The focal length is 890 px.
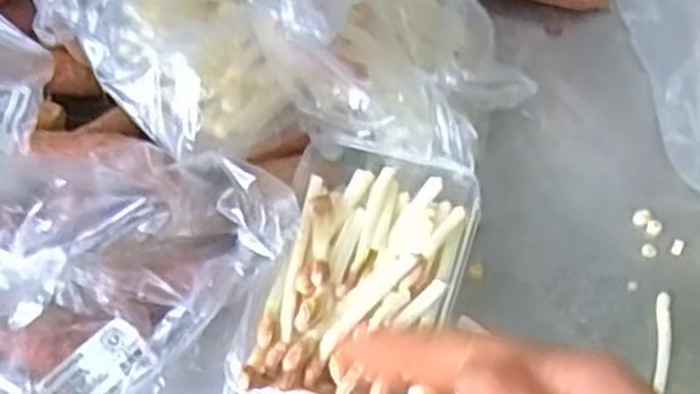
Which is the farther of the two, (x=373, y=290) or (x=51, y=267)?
(x=373, y=290)

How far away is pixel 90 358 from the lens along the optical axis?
1.549 ft

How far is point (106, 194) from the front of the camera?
18.81 inches

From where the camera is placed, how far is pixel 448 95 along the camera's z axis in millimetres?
515

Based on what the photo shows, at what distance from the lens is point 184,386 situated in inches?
19.09

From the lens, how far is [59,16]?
1.716 feet

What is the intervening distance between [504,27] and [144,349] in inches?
12.36

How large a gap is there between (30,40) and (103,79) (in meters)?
0.06

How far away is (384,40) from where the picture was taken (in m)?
0.49

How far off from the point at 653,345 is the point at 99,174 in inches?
12.82

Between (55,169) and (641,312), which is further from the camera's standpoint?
(641,312)

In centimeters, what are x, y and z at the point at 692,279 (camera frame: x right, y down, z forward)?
(20.4, 4.9, 52.8)

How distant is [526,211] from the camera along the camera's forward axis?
55.7 cm

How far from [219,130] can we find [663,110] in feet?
0.90

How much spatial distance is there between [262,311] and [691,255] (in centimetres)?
25.8

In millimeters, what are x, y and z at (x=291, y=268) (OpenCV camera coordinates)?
(-33, 42, 512)

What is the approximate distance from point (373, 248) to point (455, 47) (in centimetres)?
12.8

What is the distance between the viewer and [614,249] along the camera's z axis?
1.778ft

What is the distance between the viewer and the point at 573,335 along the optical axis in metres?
0.52

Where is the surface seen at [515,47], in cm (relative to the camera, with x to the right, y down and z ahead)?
(10.9, -9.6, 59.9)
